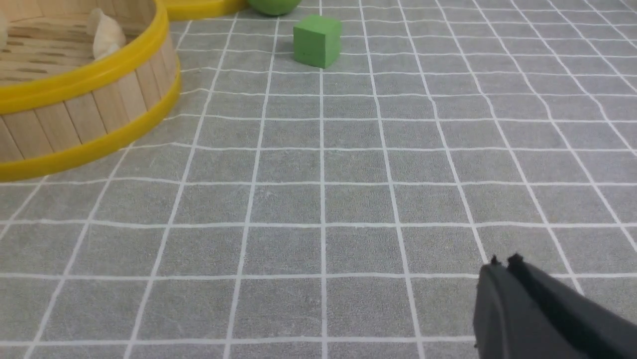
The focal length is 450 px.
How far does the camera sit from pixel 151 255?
0.265 metres

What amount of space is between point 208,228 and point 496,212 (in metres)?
0.185

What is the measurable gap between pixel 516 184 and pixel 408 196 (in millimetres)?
78

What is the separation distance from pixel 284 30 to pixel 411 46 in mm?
137

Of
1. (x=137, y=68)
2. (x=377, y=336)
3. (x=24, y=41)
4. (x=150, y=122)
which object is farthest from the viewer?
(x=24, y=41)

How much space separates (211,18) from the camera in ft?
1.664

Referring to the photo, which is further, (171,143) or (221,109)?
(221,109)

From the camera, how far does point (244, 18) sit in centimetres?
50.9

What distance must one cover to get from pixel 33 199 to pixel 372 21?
381mm

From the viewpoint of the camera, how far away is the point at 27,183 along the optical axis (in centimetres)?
30.6

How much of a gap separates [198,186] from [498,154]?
0.220 m

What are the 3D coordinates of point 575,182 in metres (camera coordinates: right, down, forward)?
(0.174, -0.004, 0.319)

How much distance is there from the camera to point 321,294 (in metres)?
0.246

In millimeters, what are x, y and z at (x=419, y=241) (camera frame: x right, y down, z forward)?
(56, 33, 276)

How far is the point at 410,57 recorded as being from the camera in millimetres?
454

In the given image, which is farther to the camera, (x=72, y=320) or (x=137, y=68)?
(x=137, y=68)

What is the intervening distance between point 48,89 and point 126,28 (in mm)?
152

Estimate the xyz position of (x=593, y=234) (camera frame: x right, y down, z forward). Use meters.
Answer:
(0.166, 0.029, 0.283)

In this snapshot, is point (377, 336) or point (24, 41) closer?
point (377, 336)

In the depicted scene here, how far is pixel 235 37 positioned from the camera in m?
0.475

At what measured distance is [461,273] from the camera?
0.258m

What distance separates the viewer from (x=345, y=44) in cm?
47.1

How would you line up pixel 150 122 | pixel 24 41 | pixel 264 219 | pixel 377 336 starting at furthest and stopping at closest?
pixel 24 41, pixel 150 122, pixel 264 219, pixel 377 336
